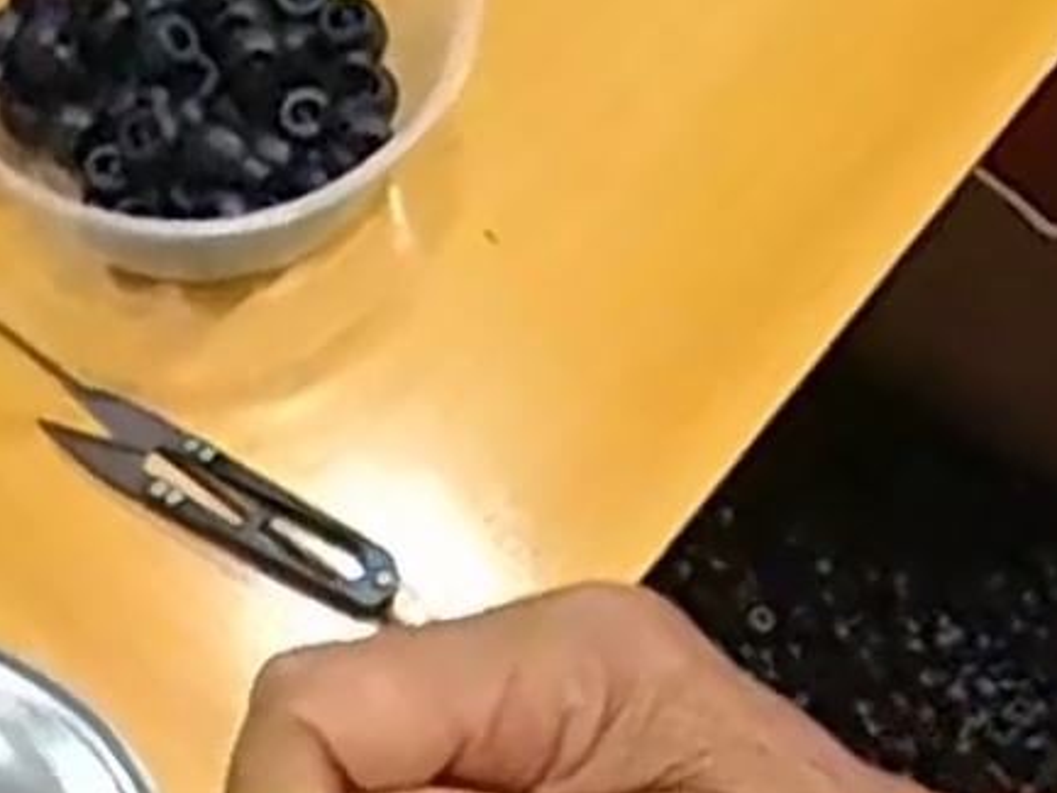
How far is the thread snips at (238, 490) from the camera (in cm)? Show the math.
Edges: (39, 421), (390, 615)
Physical size ≈ 10.3 cm
Size in pixels = √((390 - 39)² + (615 - 421)²) = 401 px
Focal length ≈ 1820 px
Distance = focal length · physical size / size in pixels = 1820 · 10.3 / 401 = 46.7 cm
